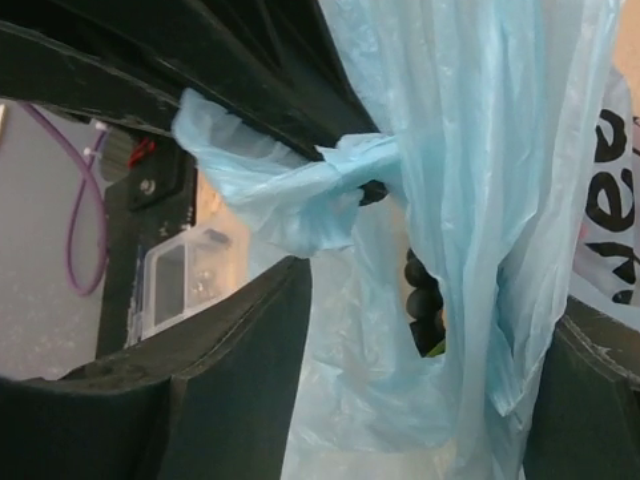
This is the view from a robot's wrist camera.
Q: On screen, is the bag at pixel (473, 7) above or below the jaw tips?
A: above
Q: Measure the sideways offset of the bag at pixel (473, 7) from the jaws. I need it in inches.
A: right 0.6
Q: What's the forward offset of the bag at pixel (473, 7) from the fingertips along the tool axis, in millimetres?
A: 15
